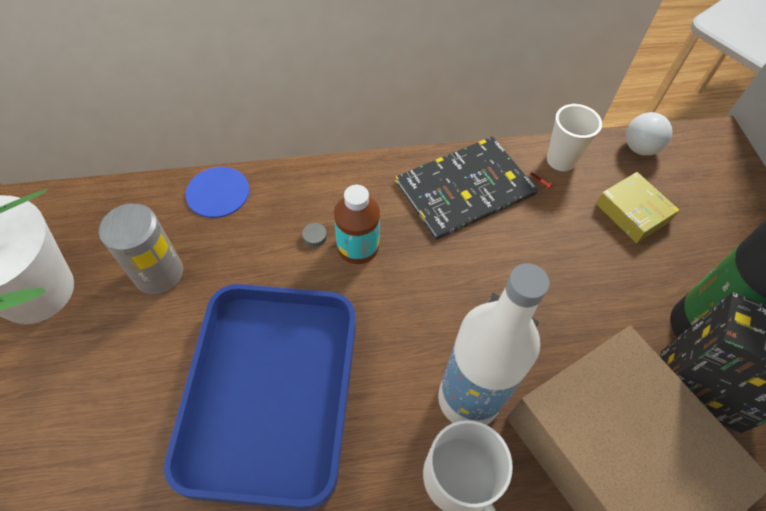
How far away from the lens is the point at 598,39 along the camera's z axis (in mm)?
1193

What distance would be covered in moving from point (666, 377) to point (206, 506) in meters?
0.530

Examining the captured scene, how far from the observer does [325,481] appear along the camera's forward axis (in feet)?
2.072

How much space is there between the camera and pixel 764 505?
0.631 meters

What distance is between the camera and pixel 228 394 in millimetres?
680

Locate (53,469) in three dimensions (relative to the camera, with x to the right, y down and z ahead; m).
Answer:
(-0.373, 0.242, 0.634)

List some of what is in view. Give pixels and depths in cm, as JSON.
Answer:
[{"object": "book", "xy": [465, 187], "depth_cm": 84.2}, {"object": "ball", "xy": [649, 133], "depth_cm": 84.7}]

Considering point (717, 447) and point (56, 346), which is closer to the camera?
point (717, 447)

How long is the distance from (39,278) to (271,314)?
274 mm

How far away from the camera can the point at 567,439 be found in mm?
586

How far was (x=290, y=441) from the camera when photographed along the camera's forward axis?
653 mm

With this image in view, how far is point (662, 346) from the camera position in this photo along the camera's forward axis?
728 millimetres

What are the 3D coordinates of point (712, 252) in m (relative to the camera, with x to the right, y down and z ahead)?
(0.472, -0.004, 0.804)

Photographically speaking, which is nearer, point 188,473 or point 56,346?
point 188,473

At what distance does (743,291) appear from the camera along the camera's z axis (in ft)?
1.996

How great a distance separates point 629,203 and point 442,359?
36.4 centimetres

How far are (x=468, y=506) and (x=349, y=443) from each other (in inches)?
6.45

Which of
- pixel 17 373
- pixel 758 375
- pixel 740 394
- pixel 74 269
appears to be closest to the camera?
pixel 758 375
